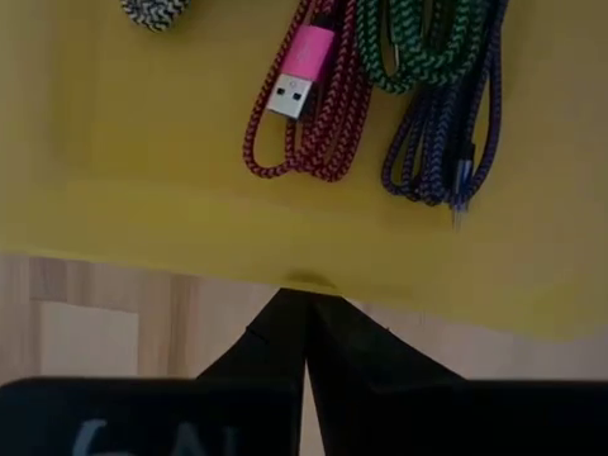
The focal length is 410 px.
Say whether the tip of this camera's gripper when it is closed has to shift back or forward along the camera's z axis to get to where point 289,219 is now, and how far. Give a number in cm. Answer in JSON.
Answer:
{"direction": "forward", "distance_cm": 4.7}

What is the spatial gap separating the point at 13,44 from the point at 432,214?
0.535ft

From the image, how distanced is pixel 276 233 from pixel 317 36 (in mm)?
70

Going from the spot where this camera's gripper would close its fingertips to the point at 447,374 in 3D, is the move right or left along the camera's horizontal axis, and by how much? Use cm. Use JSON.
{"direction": "right", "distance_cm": 2.0}

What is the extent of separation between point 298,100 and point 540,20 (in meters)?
0.09

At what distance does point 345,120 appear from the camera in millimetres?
133

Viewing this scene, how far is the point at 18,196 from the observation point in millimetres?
149

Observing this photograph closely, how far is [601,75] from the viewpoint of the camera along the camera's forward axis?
0.15 meters

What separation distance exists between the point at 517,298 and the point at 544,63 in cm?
8.9

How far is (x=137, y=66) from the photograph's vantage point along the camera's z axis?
14.0cm

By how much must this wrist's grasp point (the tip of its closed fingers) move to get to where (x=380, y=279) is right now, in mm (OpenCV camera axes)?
(29, 0, 57)

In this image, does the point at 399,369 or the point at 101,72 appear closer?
the point at 399,369

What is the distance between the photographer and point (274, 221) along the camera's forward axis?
15.7 cm

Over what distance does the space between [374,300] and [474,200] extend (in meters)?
0.06

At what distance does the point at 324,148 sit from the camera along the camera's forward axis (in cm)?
13.4

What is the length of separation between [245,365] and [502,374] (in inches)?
6.35

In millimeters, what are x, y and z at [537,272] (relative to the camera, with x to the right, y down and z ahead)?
(93, 18, 171)

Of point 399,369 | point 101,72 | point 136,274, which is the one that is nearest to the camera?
point 399,369

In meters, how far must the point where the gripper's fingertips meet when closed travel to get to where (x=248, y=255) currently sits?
0.06

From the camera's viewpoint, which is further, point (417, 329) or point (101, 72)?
point (417, 329)

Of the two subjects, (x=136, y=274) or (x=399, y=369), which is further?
(x=136, y=274)

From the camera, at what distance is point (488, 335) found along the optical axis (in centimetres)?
17.8

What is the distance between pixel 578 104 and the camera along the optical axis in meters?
0.15

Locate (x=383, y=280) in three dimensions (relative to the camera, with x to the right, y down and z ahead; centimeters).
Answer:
(3.1, 2.1, 16.7)

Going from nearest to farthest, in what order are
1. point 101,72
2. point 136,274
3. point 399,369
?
point 399,369 → point 101,72 → point 136,274

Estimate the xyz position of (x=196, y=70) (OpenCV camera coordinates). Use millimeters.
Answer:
(-38, -55, 142)

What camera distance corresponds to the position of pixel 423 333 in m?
0.18
